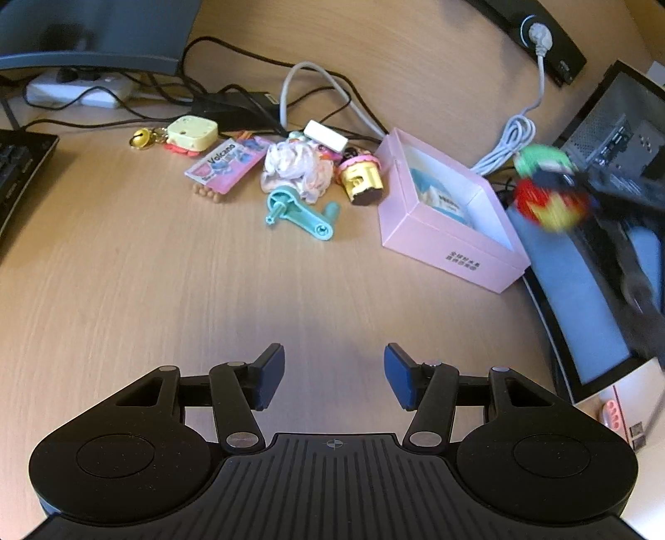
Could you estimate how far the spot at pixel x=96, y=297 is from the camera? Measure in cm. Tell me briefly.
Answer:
The depth of the spot at pixel x=96, y=297 is 16.6 centimetres.
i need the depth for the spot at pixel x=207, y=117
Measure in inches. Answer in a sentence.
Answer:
The spot at pixel x=207, y=117 appears at a camera distance of 12.3 inches.
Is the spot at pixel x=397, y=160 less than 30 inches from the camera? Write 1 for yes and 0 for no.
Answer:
1
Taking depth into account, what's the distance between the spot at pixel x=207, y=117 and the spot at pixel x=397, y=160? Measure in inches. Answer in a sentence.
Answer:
Measured point to point, the spot at pixel x=207, y=117 and the spot at pixel x=397, y=160 are 9.4 inches apart.
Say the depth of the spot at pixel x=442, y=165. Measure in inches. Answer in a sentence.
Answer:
The estimated depth of the spot at pixel x=442, y=165 from the camera is 17.8 inches.
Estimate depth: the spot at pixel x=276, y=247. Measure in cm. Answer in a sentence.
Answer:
Seen from the camera, the spot at pixel x=276, y=247 lies at a depth of 26.7 centimetres.
